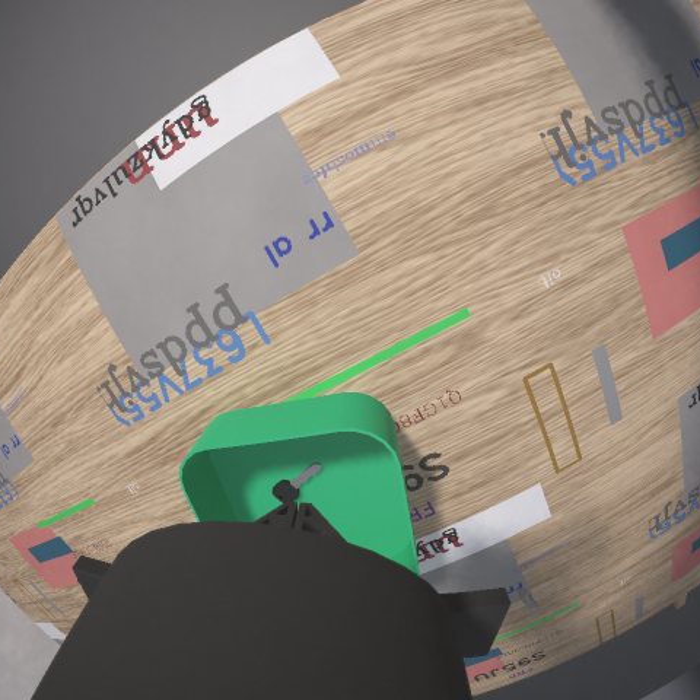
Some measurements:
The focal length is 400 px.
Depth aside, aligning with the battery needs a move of 197 millimeters to the right and 257 millimeters down.
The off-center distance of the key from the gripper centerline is 31 millimeters to the left.
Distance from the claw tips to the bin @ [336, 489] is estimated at 185 millimeters.
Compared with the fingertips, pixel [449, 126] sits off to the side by 78 millimeters to the right.
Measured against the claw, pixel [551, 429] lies right.
